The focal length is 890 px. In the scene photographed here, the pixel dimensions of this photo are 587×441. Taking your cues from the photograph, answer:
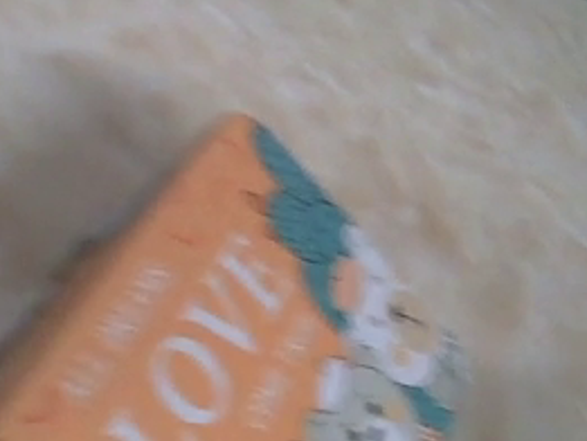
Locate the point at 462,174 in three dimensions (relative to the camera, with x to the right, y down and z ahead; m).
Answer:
(0.092, -0.025, 0.523)

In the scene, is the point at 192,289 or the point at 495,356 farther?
the point at 495,356

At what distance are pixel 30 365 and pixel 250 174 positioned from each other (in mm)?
105

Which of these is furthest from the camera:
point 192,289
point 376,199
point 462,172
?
point 462,172

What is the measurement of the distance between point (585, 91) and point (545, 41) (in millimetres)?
50

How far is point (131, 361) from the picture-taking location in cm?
22.7

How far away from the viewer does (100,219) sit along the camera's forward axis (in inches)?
13.09

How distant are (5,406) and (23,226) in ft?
0.391

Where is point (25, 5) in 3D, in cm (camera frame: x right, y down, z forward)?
(-10.6, -8.6, 34.7)

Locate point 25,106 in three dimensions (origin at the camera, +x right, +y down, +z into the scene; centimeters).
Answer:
(-10.1, -4.3, 32.8)

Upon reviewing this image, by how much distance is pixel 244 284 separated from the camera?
10.53 inches

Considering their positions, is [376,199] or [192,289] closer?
[192,289]

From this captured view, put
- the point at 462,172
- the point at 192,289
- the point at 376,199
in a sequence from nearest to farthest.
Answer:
the point at 192,289
the point at 376,199
the point at 462,172

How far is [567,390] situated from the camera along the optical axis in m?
0.514

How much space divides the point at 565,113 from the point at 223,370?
45.9 cm

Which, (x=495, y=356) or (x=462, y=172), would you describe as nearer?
(x=495, y=356)

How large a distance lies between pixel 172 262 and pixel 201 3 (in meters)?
0.206

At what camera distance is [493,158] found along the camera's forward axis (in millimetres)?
555

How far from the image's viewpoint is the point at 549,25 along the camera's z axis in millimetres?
683

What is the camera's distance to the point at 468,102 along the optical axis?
560mm

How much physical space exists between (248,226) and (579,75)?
47.3 centimetres

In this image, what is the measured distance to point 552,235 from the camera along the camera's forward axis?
22.40 inches

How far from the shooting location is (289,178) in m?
0.302
